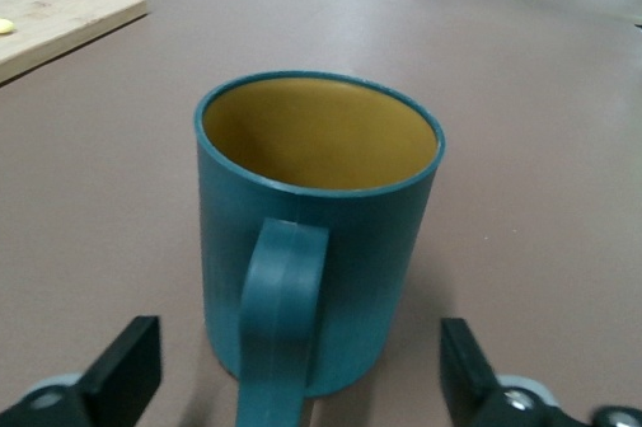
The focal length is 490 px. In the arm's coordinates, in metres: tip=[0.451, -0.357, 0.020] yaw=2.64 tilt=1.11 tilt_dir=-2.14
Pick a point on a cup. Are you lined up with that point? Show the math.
Cup: at (318, 226)
Going straight down, the gripper lands at: (295, 380)
Offset right in the picture ≈ 0.000 m
Offset up in the picture ≈ -0.008 m, ignoring height (the point only appears above the landing spot because of the viewpoint)
Picture right, in the arm's axes = (cos(yaw), sin(yaw)) = (cos(2.64), sin(2.64)) = (-0.877, 0.481)
Picture up, in the arm's axes = (-sin(yaw), cos(yaw)) = (-0.481, -0.877)
Move = offset right × picture right + offset up × picture up = 0.000 × (-0.877, 0.481) + (-0.008) × (-0.481, -0.877) = (0.004, 0.007) m
Target = tip + move = (0.451, -0.357) + (0.004, 0.007) = (0.455, -0.350) m
Length of the move = √(0.004² + 0.007²) = 0.008 m
Lined up (within 0.02 m)? 0.008 < 0.02, so yes
